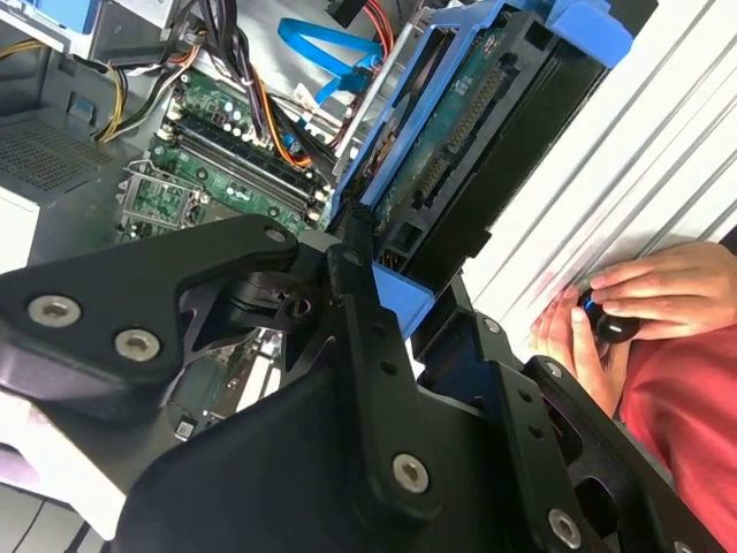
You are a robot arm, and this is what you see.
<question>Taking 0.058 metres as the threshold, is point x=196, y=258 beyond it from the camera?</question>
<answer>yes</answer>
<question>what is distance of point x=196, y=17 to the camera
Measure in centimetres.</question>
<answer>33.8 centimetres</answer>
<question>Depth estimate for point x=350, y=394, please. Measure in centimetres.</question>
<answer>7.4 centimetres</answer>
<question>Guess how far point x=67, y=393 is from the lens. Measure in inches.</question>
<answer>2.4 inches</answer>
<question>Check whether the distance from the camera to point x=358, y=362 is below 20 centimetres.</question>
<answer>yes</answer>
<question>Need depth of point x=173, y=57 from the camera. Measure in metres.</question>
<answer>0.360 metres</answer>
